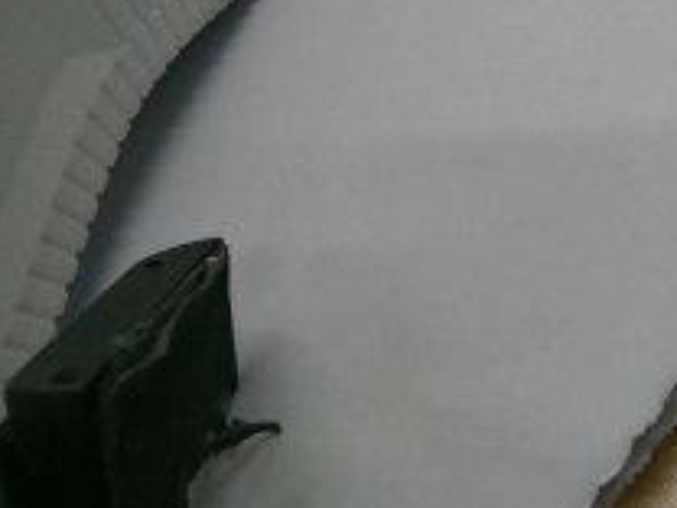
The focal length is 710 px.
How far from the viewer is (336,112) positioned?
12.8 cm

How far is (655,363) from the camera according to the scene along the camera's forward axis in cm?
9.0

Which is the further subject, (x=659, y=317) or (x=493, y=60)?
(x=493, y=60)

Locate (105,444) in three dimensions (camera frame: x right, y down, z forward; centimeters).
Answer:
(-2.1, 1.7, 6.8)

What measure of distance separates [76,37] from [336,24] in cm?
5.3

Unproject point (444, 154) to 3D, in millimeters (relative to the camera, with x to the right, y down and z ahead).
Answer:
(17, -15, 108)

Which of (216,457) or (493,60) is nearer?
(216,457)

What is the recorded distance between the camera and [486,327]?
0.339 feet

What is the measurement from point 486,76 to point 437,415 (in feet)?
0.190

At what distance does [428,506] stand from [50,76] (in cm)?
8.9

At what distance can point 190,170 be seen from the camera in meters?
0.145

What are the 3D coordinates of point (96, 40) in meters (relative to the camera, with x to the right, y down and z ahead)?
(-0.041, -0.037, 0.128)

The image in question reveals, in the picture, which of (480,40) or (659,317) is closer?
(659,317)

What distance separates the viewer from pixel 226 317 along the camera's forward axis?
0.096m

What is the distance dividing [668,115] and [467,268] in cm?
4.6

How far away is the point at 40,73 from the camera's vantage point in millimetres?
119

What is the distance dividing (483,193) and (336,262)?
0.077 ft

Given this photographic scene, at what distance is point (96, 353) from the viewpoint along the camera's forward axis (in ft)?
0.238

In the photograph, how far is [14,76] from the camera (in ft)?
0.378

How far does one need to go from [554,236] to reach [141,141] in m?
0.091

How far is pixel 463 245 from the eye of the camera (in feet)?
0.316
